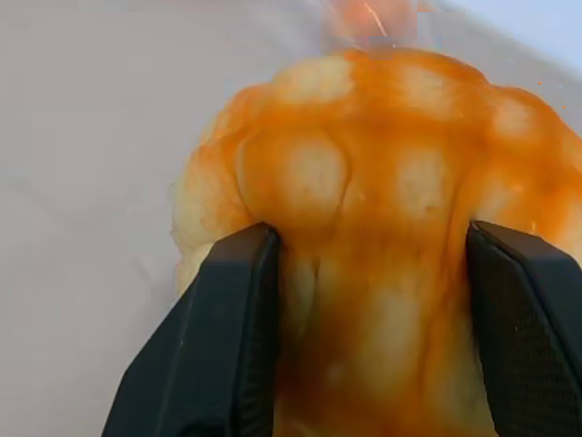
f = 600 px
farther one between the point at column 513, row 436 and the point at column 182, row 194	the point at column 182, row 194
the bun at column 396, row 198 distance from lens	3.6in
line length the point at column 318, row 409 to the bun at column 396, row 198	1.3in
